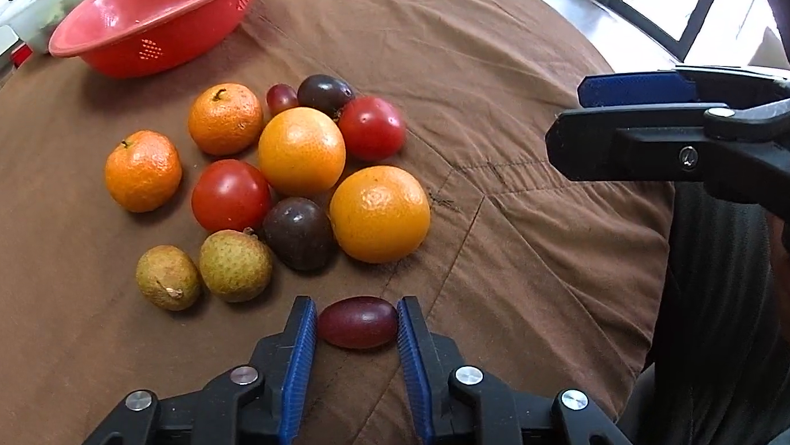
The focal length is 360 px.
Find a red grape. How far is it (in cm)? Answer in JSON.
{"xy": [358, 322], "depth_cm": 11.6}
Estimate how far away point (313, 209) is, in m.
0.134
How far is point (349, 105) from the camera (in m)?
0.159
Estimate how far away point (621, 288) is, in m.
0.134
